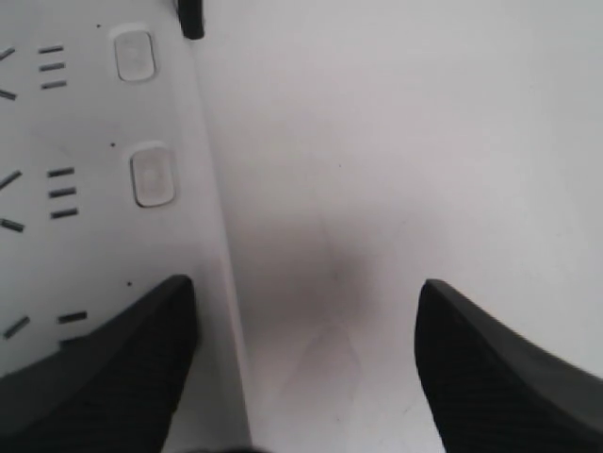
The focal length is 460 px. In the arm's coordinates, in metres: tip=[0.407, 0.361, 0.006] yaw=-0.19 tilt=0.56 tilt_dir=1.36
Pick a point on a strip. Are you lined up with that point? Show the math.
Strip: at (15, 175)
Spot straight below the gripper: (302, 330)
Error right in the picture ≈ -0.079 m
Error up in the picture ≈ 0.041 m
Picture right, in the arm's axes = (cos(yaw), sin(yaw)) = (cos(-0.19), sin(-0.19)) = (0.982, -0.189)
Picture up, in the arm's axes = (-sin(yaw), cos(yaw)) = (0.189, 0.982)
Move = error right * picture right + error up * picture up = -0.079 * (0.982, -0.189) + 0.041 * (0.189, 0.982) = (-0.070, 0.055) m
Target = tip + move = (0.407, 0.361) + (-0.070, 0.055) = (0.337, 0.416) m
Distance to move = sqrt((-0.070)^2 + 0.055^2) = 0.089 m
Lined up (within 0.02 m)? 0.089 >= 0.02, so no
